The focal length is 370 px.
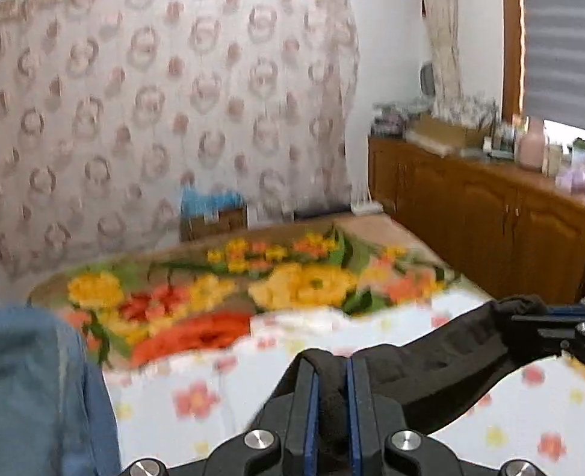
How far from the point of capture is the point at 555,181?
126.9cm

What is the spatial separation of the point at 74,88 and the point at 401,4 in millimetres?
1925

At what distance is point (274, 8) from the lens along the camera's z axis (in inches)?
68.44

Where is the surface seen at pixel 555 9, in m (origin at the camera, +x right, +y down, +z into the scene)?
(1.247, -1.207, 1.254)

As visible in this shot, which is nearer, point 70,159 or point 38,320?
point 38,320

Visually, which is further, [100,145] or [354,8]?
[354,8]

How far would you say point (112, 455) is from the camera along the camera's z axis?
0.852ft

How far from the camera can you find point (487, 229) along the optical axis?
1503mm

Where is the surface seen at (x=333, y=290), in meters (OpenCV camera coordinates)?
(0.113, 0.145, 1.029)

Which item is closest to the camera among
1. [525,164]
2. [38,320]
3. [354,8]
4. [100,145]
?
[38,320]

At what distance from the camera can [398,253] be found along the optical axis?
48.72 inches

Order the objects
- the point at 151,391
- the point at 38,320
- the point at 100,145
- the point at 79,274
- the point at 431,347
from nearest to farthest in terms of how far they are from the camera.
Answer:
1. the point at 431,347
2. the point at 38,320
3. the point at 151,391
4. the point at 79,274
5. the point at 100,145

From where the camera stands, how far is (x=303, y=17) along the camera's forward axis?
1.81 metres

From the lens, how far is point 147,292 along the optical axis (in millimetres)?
1045

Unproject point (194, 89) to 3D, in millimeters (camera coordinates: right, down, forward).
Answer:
(-512, -765, 1768)

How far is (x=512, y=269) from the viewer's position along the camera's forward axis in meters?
1.40

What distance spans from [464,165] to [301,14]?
119.7 centimetres

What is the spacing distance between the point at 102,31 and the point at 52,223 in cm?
101.1

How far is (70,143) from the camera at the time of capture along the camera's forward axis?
5.270ft

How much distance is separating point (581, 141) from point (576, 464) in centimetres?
157.3

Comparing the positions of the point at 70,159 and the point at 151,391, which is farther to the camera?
the point at 70,159

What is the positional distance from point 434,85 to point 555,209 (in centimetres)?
122.5

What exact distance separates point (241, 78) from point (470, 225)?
1.37 metres
